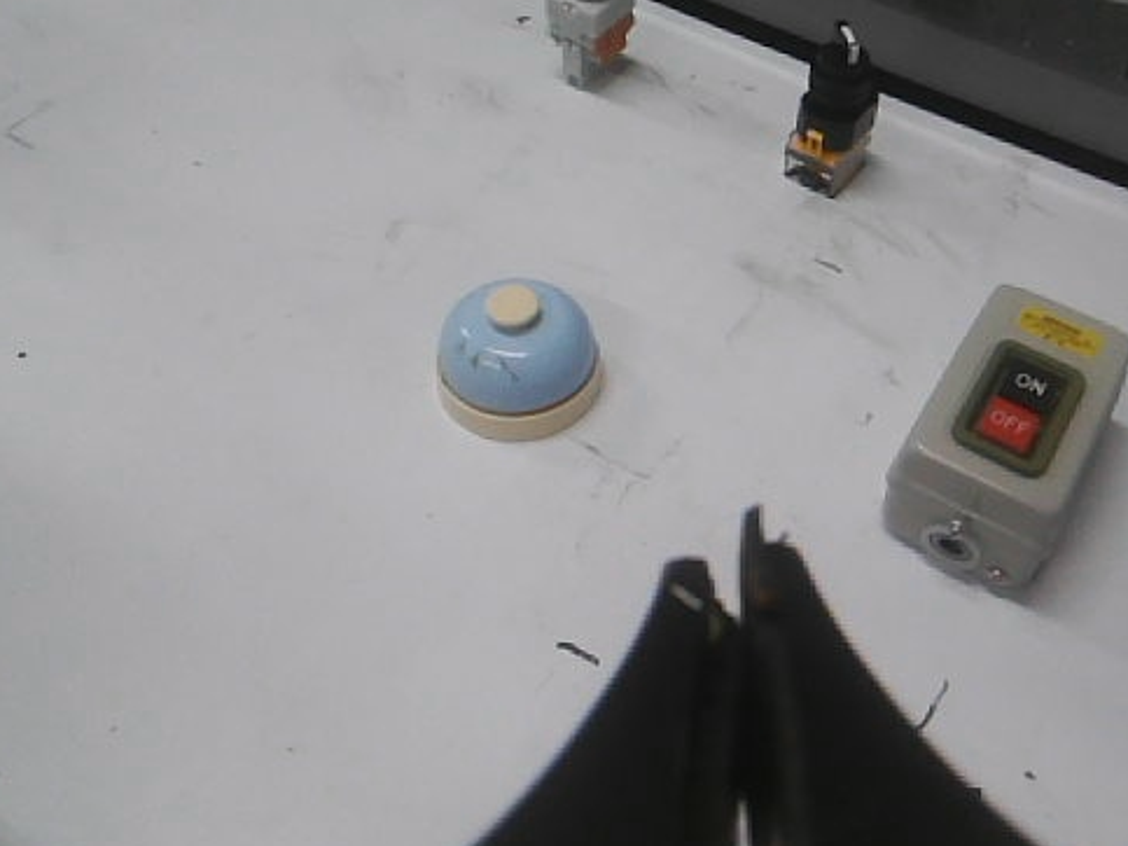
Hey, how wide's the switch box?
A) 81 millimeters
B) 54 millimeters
B
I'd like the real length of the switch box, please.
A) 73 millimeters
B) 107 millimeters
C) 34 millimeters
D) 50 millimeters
B
